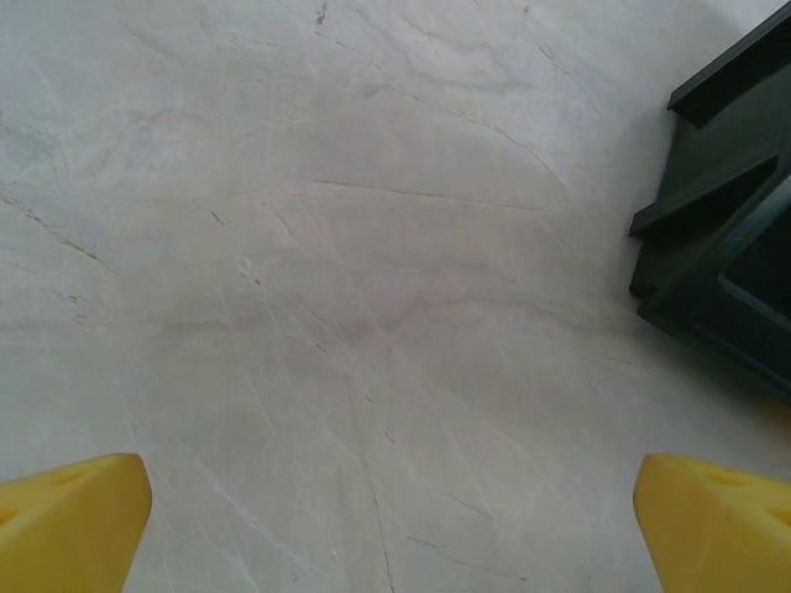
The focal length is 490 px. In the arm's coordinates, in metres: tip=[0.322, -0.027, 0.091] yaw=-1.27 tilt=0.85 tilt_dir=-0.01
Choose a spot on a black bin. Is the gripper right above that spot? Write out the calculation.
Black bin: at (729, 247)
Going straight down, the gripper lands at: (317, 478)
Gap right in the picture ≈ 0.127 m
Gap up in the picture ≈ 0.073 m
Picture right, in the arm's axes = (cos(yaw), sin(yaw)) = (cos(-1.27), sin(-1.27)) = (0.296, -0.955)
Picture up, in the arm's axes = (-sin(yaw), cos(yaw)) = (0.955, 0.296)
Move = gap right · picture right + gap up · picture up = 0.127 · (0.296, -0.955) + 0.073 · (0.955, 0.296) = (0.107, -0.100) m
New position = tip + move = (0.322, -0.027) + (0.107, -0.100) = (0.429, -0.127) m
Length of the move = √(0.107² + (-0.100)²) = 0.146 m
Lined up (within 0.02 m)? 0.146 ≥ 0.02, so no
